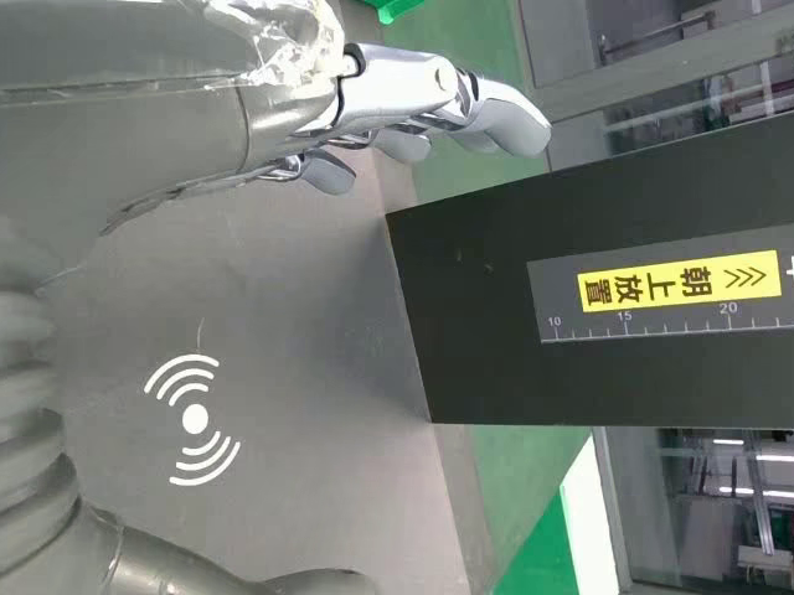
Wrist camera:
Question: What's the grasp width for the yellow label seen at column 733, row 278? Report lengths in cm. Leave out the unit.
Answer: 2.1

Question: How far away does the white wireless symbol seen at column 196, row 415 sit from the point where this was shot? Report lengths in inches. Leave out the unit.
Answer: 8.9

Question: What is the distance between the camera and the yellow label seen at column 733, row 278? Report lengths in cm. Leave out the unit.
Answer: 25.5

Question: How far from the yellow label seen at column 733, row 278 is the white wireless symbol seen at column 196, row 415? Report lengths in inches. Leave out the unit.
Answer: 10.0

